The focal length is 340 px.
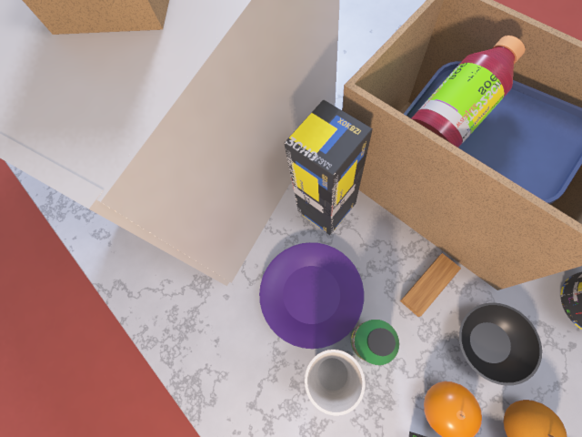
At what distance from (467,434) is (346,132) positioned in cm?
37.7

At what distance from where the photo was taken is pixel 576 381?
458mm

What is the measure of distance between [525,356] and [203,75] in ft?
1.70

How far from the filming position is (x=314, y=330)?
50.1 cm

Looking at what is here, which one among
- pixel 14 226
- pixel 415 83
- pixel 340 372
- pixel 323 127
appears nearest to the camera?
pixel 323 127

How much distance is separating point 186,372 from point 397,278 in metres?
0.34

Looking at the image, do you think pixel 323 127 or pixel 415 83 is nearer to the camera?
pixel 323 127

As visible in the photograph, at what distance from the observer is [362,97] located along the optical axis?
0.38 meters

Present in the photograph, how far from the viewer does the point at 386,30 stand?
0.69 m

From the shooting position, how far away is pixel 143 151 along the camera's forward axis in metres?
0.24

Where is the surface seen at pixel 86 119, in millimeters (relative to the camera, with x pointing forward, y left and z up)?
(251, 149, 72)

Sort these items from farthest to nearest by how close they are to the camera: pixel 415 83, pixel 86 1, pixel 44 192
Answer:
pixel 44 192, pixel 415 83, pixel 86 1

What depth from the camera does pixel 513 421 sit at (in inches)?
16.35

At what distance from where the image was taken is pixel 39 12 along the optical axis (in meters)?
0.26

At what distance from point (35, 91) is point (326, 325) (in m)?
0.43

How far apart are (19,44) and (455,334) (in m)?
0.59

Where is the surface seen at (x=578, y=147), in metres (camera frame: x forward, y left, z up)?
(0.395, -0.330, 0.081)

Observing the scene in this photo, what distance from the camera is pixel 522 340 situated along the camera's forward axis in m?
0.47

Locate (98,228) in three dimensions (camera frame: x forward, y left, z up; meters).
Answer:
(0.598, 0.334, -0.018)

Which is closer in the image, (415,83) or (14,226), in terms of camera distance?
(415,83)

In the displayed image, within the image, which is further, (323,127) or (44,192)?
(44,192)

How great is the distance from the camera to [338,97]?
2.110ft

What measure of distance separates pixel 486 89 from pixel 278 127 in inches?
9.23
